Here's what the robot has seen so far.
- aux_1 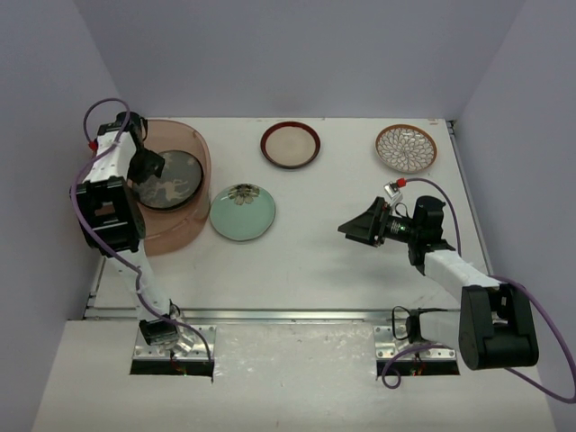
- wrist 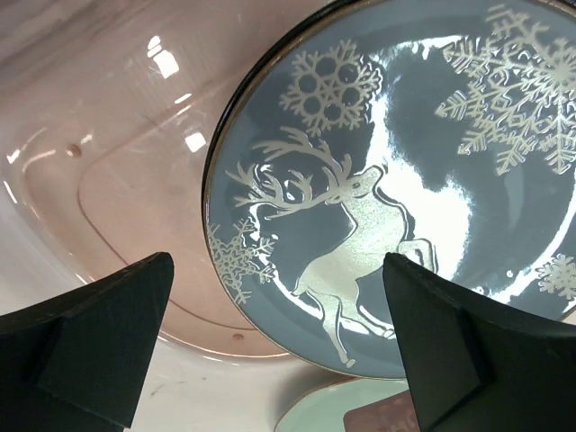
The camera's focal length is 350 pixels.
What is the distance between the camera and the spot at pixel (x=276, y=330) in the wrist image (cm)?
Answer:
21.4 cm
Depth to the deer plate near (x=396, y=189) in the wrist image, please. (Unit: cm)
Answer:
18.6 cm
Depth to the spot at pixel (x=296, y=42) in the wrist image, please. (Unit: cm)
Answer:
14.6 cm
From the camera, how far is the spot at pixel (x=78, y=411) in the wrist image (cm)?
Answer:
8.5 cm
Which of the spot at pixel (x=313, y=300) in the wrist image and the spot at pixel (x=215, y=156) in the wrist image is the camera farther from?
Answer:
the spot at pixel (x=313, y=300) in the wrist image
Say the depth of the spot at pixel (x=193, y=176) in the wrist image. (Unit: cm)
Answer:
22.7 cm
